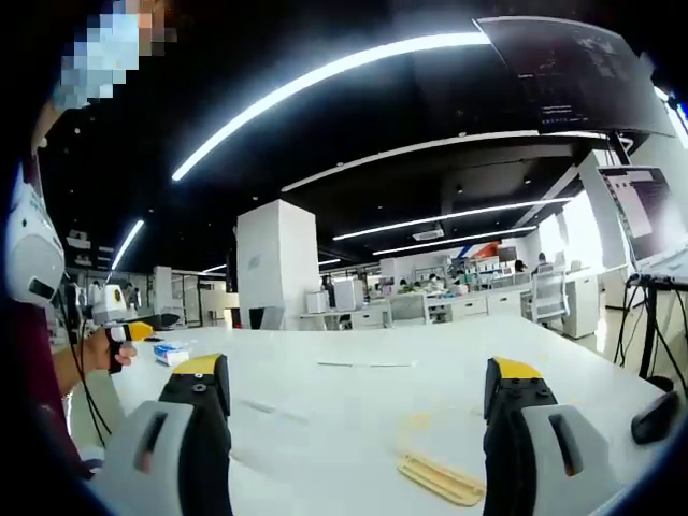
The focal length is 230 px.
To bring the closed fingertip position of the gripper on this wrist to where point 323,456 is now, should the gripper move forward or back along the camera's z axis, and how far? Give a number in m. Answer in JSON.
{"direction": "forward", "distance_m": 0.082}

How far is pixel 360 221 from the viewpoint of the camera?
5.221m

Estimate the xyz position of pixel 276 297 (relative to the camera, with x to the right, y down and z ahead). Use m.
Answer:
(-1.240, 0.524, 3.258)

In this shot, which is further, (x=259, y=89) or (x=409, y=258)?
(x=409, y=258)

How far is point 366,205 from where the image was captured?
451.3 cm

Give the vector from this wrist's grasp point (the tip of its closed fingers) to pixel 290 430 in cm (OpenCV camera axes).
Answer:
(-11.9, 21.0, 14.7)

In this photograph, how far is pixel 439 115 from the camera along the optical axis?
2219 millimetres

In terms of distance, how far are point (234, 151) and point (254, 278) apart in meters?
2.029

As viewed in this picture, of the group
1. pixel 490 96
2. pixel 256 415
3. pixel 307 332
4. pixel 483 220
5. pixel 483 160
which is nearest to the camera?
pixel 256 415

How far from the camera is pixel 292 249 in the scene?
365.7 centimetres

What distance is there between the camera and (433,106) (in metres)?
2.081

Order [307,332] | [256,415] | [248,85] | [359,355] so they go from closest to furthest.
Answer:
[256,415] < [359,355] < [307,332] < [248,85]

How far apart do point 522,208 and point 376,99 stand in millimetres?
4973

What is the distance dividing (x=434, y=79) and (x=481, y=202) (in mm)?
3622

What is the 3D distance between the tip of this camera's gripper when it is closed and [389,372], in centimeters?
45.9

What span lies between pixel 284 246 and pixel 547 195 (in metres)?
6.122

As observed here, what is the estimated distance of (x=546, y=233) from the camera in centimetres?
449.1

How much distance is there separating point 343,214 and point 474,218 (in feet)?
11.186

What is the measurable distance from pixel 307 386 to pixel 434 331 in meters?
0.649

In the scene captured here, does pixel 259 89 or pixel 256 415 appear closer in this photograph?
pixel 256 415

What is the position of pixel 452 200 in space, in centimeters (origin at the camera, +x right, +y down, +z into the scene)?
(201.1, -134.2, 449.4)

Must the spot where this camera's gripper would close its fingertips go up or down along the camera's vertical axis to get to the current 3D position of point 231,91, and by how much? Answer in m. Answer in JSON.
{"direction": "up", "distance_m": 1.699}

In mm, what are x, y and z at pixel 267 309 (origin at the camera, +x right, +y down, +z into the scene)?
(-940, 476, 2165)

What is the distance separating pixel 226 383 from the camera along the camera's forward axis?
0.087 metres

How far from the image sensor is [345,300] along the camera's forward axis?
9.602 feet

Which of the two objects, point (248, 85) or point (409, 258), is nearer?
point (248, 85)

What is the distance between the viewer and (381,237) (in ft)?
18.368
